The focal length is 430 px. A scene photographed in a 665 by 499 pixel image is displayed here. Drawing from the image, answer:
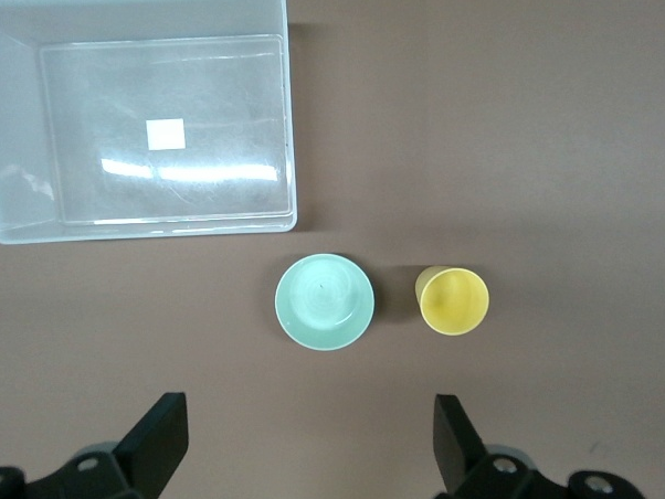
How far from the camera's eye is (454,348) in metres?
0.569

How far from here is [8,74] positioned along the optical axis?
48.0 centimetres

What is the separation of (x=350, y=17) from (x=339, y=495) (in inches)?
24.82

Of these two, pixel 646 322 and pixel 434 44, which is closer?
pixel 434 44

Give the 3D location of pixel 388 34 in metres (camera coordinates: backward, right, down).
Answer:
(-0.518, 0.067, -0.259)

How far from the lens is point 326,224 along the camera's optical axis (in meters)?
0.547

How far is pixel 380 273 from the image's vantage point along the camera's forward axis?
556 millimetres

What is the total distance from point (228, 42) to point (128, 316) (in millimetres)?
367

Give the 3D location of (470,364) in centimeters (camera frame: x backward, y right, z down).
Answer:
(-57.1, 18.6, 15.6)

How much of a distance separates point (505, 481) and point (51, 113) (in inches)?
24.25

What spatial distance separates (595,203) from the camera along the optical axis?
1.786 ft

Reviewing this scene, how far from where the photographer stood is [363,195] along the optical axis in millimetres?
543

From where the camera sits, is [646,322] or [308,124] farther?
[646,322]

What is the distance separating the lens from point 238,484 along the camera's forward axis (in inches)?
23.22

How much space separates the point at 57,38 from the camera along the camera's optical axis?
1.651ft

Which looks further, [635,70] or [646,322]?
[646,322]

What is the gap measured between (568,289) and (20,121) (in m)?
0.702

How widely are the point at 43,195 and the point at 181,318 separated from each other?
0.729 ft

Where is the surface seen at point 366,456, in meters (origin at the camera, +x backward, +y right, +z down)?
(-0.586, 0.047, 0.288)

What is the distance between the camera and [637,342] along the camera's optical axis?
0.568 meters

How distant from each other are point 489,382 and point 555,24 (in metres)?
0.461
